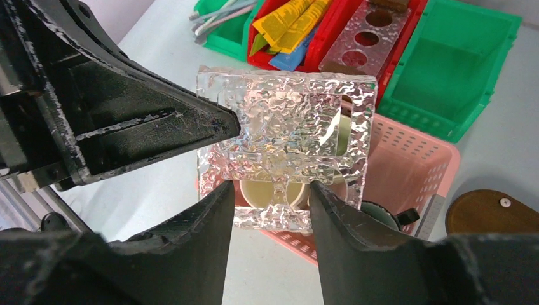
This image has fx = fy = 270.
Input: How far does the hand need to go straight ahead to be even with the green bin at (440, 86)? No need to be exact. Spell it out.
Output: two hundred seventy-six millimetres
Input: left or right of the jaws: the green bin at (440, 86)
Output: right
